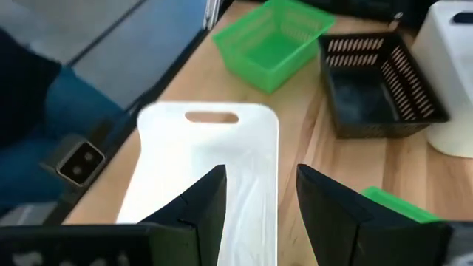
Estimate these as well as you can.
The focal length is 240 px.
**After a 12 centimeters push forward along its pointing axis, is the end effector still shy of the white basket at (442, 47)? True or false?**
True

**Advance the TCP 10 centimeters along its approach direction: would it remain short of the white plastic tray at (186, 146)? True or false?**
True

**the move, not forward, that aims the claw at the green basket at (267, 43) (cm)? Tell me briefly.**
Correction is 3.5 centimeters right and 5.6 centimeters up.

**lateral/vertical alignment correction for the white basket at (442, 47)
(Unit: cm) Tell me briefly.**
I'd say 22.6 centimeters right and 5.2 centimeters up.

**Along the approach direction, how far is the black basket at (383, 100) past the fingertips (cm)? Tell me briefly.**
Estimated 22.7 centimeters.

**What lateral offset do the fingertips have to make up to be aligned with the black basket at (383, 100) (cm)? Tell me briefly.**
Something like 18.5 centimeters right.

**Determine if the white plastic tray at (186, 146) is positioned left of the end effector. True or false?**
True

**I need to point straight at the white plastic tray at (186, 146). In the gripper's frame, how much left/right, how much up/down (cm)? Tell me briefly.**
You'd move 7.8 centimeters left and 6.6 centimeters down.

